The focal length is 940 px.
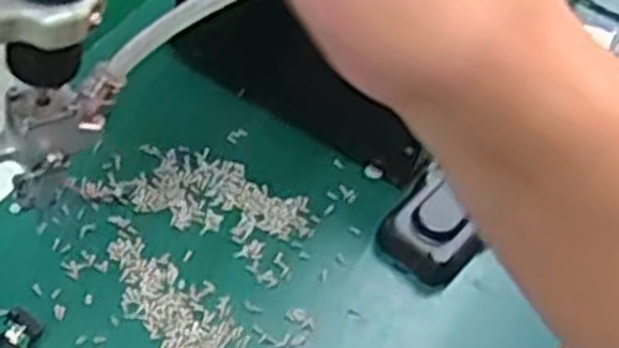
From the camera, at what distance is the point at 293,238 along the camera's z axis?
55.4cm

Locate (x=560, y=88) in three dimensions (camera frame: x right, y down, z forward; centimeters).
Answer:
(6.1, -2.1, 24.2)

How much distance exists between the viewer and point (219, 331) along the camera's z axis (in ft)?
1.649

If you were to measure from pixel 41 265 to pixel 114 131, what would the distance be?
0.103m

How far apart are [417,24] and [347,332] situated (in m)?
0.331

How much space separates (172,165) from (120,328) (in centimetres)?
11.7

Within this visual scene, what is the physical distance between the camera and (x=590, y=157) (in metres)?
0.259

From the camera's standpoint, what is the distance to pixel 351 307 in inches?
20.99

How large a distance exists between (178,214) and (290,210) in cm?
6.7

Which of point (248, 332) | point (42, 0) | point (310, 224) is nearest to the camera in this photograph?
point (42, 0)

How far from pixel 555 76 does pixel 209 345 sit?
0.994 feet

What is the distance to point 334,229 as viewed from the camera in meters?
0.564

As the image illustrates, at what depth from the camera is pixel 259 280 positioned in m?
0.530

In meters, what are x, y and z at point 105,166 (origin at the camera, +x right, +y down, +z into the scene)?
(-0.123, -0.004, 0.558)

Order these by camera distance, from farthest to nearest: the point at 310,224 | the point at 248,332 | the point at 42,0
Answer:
the point at 310,224 → the point at 248,332 → the point at 42,0

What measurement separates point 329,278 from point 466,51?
13.13 inches

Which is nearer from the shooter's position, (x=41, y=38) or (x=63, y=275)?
(x=41, y=38)

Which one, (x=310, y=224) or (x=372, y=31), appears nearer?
(x=372, y=31)

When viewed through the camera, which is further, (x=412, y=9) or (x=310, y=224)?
(x=310, y=224)

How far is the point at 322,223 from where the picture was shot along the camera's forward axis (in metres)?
0.562

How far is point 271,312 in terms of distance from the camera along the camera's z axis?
0.517m

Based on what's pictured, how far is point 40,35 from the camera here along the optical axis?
0.958 ft

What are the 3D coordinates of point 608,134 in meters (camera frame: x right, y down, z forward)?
(0.078, -0.010, 0.261)
